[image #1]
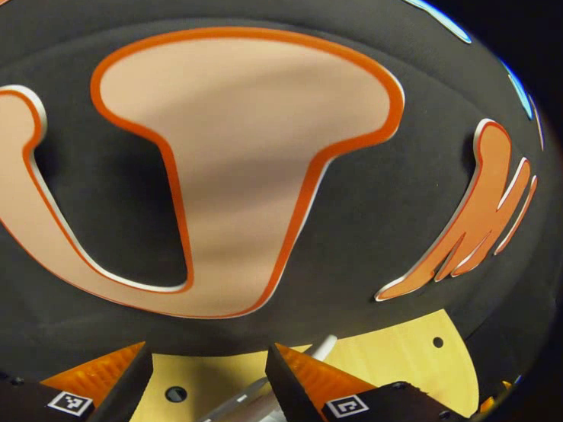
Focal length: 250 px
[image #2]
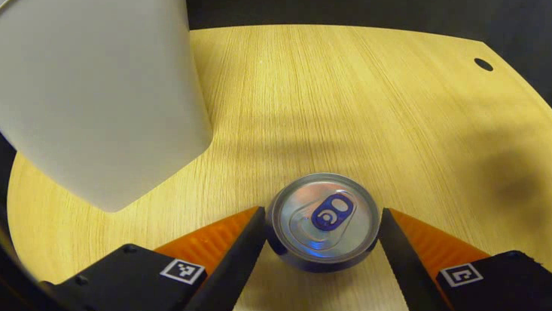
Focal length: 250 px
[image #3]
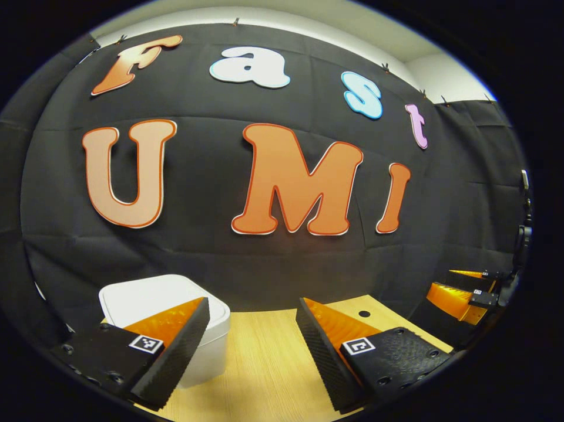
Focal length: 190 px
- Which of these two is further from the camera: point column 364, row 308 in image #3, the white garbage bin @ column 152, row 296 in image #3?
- Point column 364, row 308 in image #3
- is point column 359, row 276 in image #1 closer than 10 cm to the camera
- No
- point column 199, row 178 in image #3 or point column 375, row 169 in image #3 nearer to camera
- Point column 199, row 178 in image #3
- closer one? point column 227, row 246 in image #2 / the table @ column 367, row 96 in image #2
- Point column 227, row 246 in image #2
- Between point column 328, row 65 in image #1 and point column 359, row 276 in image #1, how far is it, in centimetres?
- About 25 cm
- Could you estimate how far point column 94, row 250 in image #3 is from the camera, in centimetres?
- About 33 cm
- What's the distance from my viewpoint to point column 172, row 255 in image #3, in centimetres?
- About 42 cm
